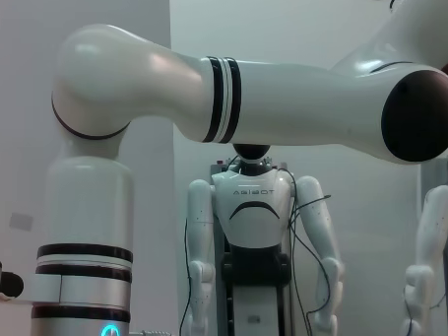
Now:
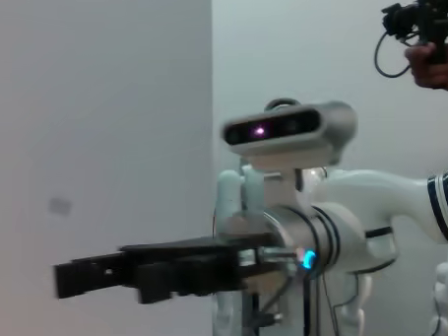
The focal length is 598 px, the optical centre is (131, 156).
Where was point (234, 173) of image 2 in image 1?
[204, 183]
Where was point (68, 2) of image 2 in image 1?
[25, 14]
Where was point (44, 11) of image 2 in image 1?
[1, 23]
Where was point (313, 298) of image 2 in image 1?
[287, 305]
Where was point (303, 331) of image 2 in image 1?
out of view
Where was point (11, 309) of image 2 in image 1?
out of view
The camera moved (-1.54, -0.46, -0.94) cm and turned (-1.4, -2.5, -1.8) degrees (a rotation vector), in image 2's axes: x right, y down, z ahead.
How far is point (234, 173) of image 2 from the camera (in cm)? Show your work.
Match in image 1: (204, 183)
Lens distortion: small
Corrected for the turn = (204, 183) rotated by (1.4, 2.5, 1.8) degrees = (230, 171)
Shift in x = 230 - 234 = -4 px, too small to triangulate
Depth ~ 238.4 cm
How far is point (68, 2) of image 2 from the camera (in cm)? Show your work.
Match in image 1: (25, 14)
Lens distortion: small
Corrected for the turn = (25, 14) rotated by (1.4, 2.5, 1.8) degrees = (56, -3)
Shift in x = 56 - 68 = -12 px
Pixels from centre = 56 - 131 = -75 px
Depth = (focal length * move right - pixels from centre * move ahead) / shift = (598 * (-1.54) - (-75) * (-0.94)) / (-12) = (-920.92 - 70.5) / (-12) = -991.42 / (-12) = 82.6 cm
